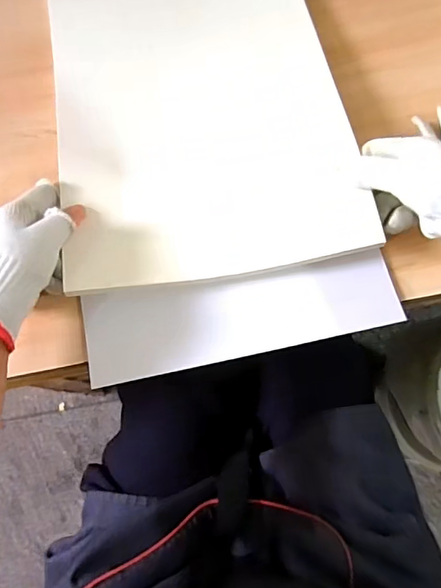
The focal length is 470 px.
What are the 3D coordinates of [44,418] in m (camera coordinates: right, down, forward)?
(-0.436, 0.307, 1.179)

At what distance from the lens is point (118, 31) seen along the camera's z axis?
477mm

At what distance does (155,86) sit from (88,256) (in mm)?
192

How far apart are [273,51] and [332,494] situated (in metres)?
0.437

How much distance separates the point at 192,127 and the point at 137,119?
0.171 feet

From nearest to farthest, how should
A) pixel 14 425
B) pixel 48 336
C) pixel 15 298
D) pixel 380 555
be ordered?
pixel 15 298, pixel 48 336, pixel 380 555, pixel 14 425

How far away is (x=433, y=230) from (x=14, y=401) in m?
1.093

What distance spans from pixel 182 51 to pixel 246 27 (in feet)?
0.229

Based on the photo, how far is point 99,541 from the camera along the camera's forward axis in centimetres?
45.7

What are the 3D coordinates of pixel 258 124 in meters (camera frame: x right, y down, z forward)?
(0.035, -0.159, 0.439)

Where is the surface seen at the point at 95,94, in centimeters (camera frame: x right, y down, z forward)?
(-12.1, -19.4, 44.8)

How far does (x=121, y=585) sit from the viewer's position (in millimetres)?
433

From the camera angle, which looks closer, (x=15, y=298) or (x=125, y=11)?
(x=15, y=298)

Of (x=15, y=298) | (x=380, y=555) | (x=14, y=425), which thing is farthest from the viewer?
(x=14, y=425)

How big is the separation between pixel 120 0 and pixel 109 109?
0.489 ft

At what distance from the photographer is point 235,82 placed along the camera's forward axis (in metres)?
0.453

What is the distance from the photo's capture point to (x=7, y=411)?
1.167 meters

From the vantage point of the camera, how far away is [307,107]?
0.430 m

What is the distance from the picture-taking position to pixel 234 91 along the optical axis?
451 mm

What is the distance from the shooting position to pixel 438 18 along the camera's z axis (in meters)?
0.488

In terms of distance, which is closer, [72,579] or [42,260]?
[42,260]

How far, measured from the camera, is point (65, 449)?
1.161 metres

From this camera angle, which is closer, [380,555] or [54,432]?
[380,555]
